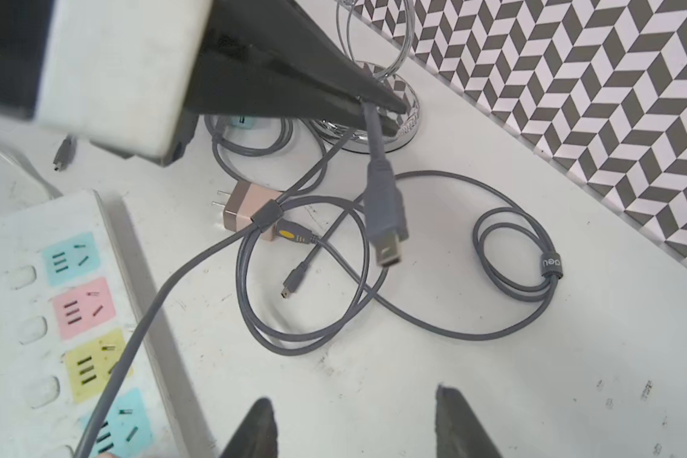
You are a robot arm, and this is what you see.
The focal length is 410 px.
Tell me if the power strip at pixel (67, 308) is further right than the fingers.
no

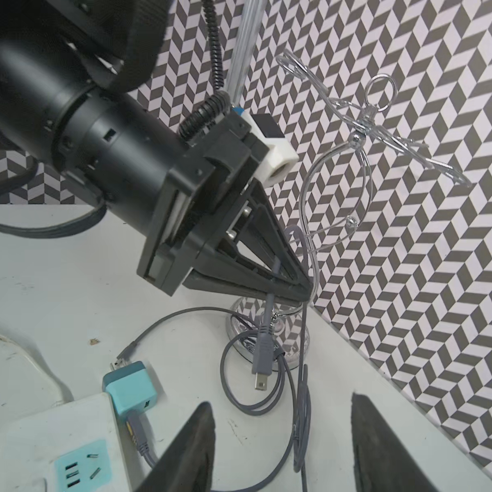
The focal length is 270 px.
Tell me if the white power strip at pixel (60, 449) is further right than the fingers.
no

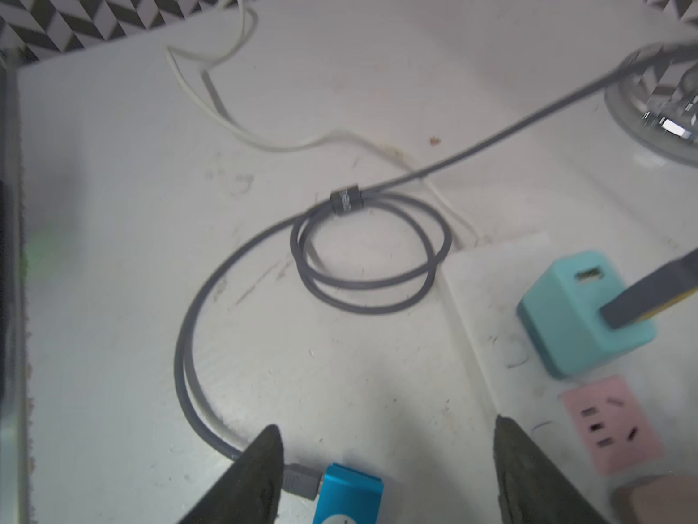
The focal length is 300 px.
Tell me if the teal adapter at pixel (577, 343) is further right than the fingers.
yes

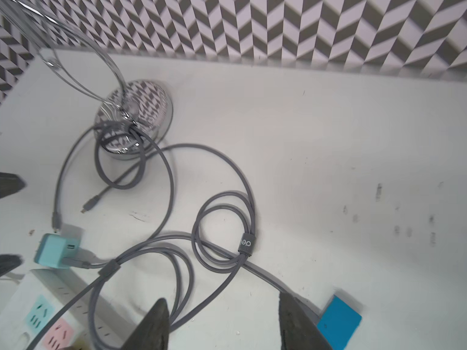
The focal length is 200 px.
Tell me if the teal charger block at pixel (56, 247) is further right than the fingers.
no

